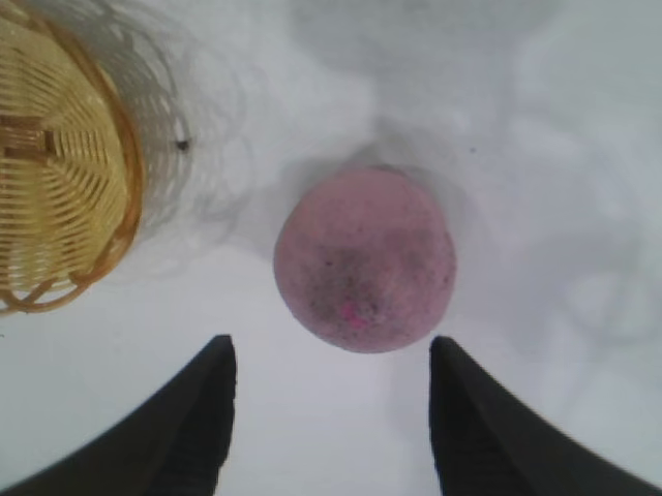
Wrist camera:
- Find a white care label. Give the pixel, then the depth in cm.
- I can't see the white care label here.
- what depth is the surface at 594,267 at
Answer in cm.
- It's about 19.8cm away.
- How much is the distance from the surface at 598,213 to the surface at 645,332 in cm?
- Around 5.2cm.
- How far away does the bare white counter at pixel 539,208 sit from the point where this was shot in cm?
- It's 19.4cm away.
